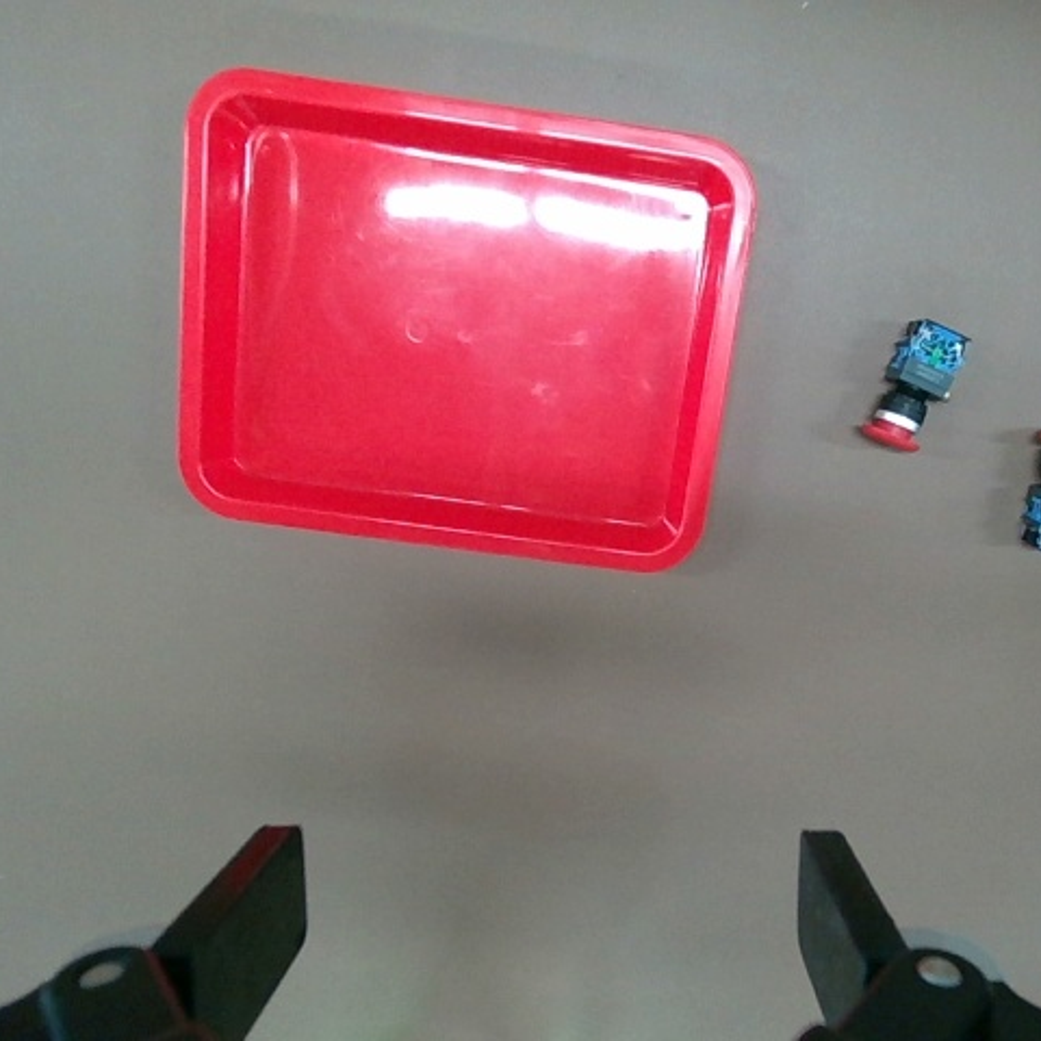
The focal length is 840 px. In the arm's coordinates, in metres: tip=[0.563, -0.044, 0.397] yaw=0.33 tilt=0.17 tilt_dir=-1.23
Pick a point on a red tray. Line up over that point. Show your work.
Red tray: pixel (458, 309)
Going straight down, the gripper lands at: (589, 467)
Error right in the picture ≈ -0.080 m
Error up in the picture ≈ 0.102 m
Picture right, in the arm's axes = (cos(yaw), sin(yaw)) = (cos(0.33), sin(0.33)) = (0.946, 0.324)
Picture up, in the arm's axes = (-sin(yaw), cos(yaw)) = (-0.324, 0.946)
Move = error right * picture right + error up * picture up = -0.080 * (0.946, 0.324) + 0.102 * (-0.324, 0.946) = (-0.109, 0.071) m
New position = tip + move = (0.563, -0.044) + (-0.109, 0.071) = (0.454, 0.027) m
Distance to move = sqrt((-0.109)^2 + 0.071^2) = 0.130 m
Already lined up (within 0.02 m)? 0.130 >= 0.02, so no
